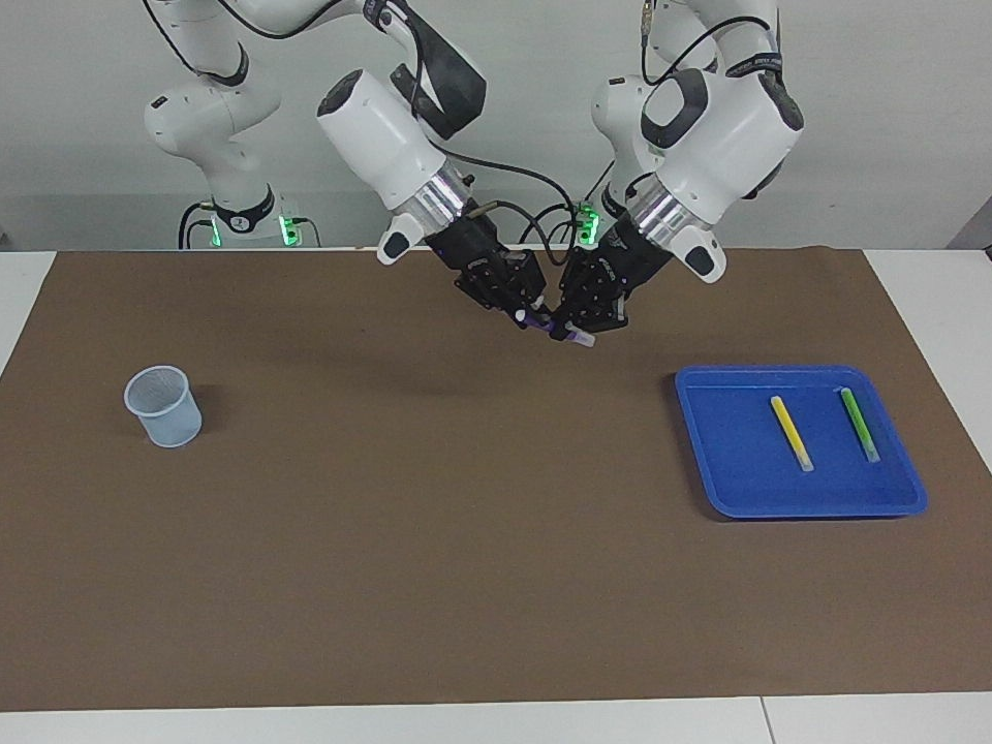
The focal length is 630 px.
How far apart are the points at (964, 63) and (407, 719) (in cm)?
206.6
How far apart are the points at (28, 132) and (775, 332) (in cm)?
187.7
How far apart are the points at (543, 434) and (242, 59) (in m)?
0.80
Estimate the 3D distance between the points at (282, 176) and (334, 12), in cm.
113.9
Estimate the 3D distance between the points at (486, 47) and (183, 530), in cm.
130.2
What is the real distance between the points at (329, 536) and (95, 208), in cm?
151.8
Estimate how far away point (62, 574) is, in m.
0.87
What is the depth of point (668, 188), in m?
0.66
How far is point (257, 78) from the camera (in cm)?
110.8
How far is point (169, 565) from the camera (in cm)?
87.8
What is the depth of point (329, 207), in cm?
194.8
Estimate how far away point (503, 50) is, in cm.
157.0
